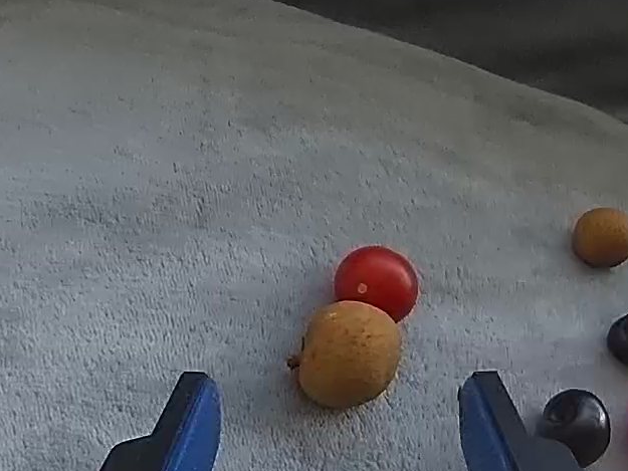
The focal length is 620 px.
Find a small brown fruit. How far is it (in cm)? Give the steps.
Position in the image: (344, 365)
Edge pixels: (325, 406), (371, 305)
Apparent span = √((371 - 325)² + (406 - 305)²) = 111 px
True span ≈ 3.0 cm
Depth = focal length · true span / apparent span = 620 · 3.0 / 111 = 16.8 cm
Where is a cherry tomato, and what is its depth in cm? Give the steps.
Position in the image: (372, 273)
Edge pixels: (338, 265), (417, 293)
Apparent span = √((417 - 338)² + (293 - 265)²) = 84 px
True span ≈ 2.5 cm
Depth = focal length · true span / apparent span = 620 · 2.5 / 84 = 18.5 cm
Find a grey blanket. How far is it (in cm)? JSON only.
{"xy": [42, 188], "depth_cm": 17.7}
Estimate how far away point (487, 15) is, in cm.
32.3
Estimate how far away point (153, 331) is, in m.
0.16
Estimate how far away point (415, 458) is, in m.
0.16
